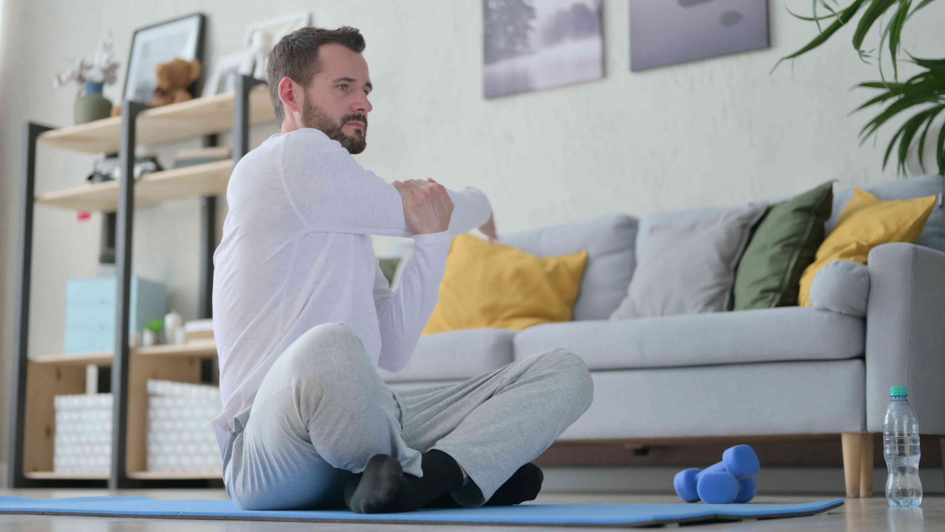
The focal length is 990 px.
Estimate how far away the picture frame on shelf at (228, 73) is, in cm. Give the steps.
Edge pixels: (202, 96), (250, 51)
True size ≈ 30.6 cm
Apparent size = √((250 - 202)² + (96 - 51)²) = 66 px
Depth = focal length · true size / apparent size = 990 · 30.6 / 66 = 459.0 cm
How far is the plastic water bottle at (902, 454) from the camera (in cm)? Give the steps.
Edge pixels: (899, 386), (904, 506)
True size ≈ 24.9 cm
Apparent size = √((904 - 899)² + (506 - 386)²) = 120 px
Depth = focal length · true size / apparent size = 990 · 24.9 / 120 = 205.4 cm
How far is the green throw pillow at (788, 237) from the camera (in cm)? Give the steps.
Edge pixels: (823, 183), (771, 307)
True size ≈ 37.4 cm
Apparent size = √((823 - 771)² + (307 - 183)²) = 134 px
Depth = focal length · true size / apparent size = 990 · 37.4 / 134 = 276.3 cm
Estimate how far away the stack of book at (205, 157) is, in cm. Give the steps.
Edge pixels: (173, 160), (231, 150)
True size ≈ 25.8 cm
Apparent size = √((231 - 173)² + (160 - 150)²) = 59 px
Depth = focal length · true size / apparent size = 990 · 25.8 / 59 = 432.9 cm
